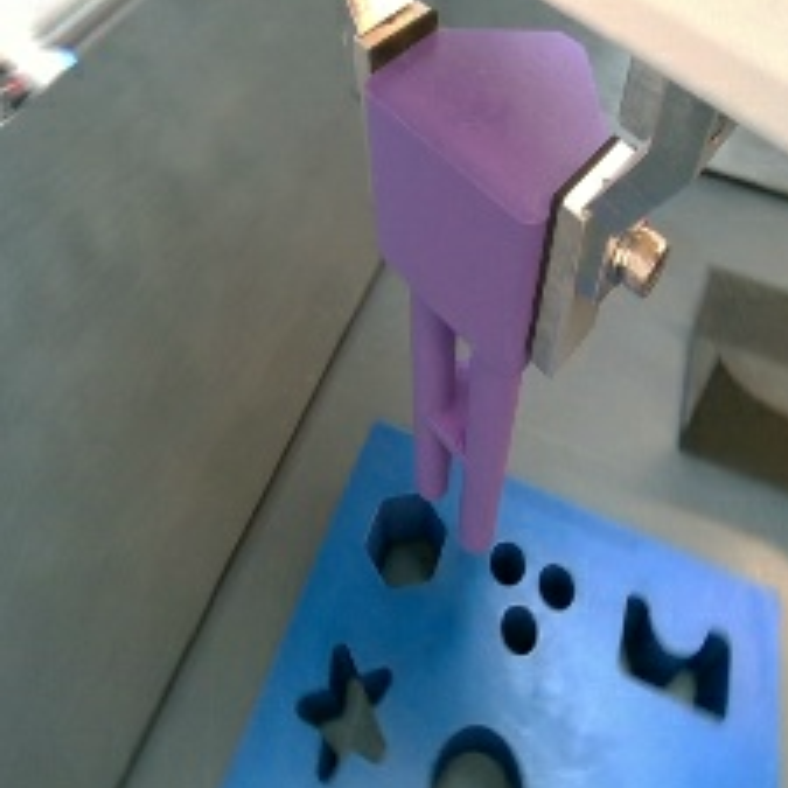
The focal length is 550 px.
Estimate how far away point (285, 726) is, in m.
0.255
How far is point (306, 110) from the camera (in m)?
0.411
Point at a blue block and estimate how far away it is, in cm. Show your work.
Position in the image: (593, 702)
Opposite edges: (295, 616), (775, 616)
Apparent span = 775 - 295 = 480 px
Actual span ≈ 24.1 cm
Depth = focal length × actual span / apparent span = 550 × 24.1 / 480 = 27.6 cm
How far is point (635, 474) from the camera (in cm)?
36.6
